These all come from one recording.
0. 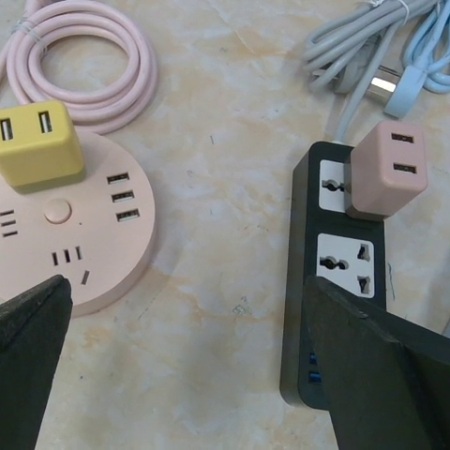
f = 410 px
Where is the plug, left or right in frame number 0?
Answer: left
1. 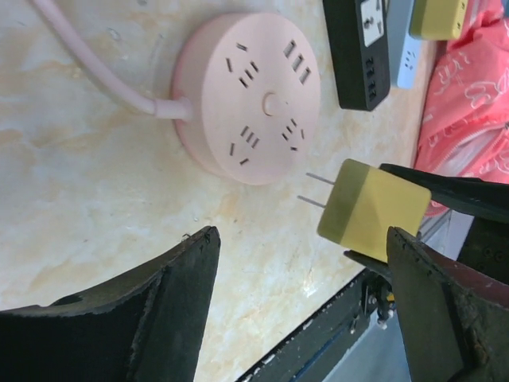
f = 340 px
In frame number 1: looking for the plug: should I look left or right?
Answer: right
